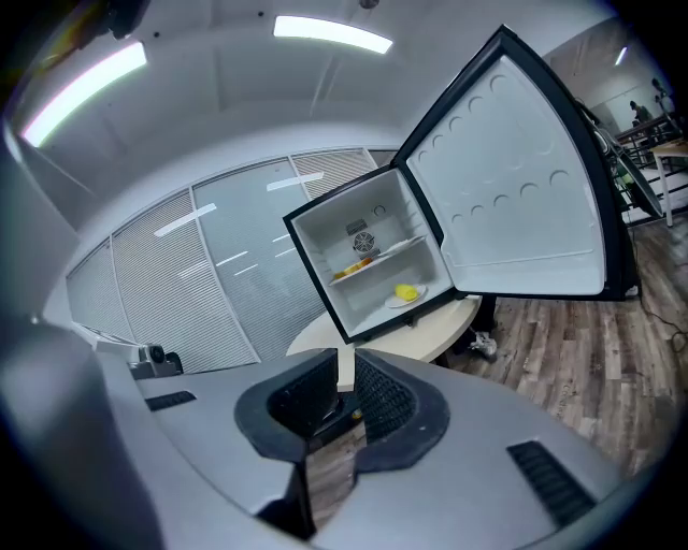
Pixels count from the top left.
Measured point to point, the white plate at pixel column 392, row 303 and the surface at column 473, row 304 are 0.25 m apart.
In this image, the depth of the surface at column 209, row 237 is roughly 1.21 m.
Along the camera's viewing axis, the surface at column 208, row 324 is 1.10 m out.
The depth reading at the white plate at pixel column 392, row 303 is 0.53 m.
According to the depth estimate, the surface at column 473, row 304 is 0.38 m from the camera.
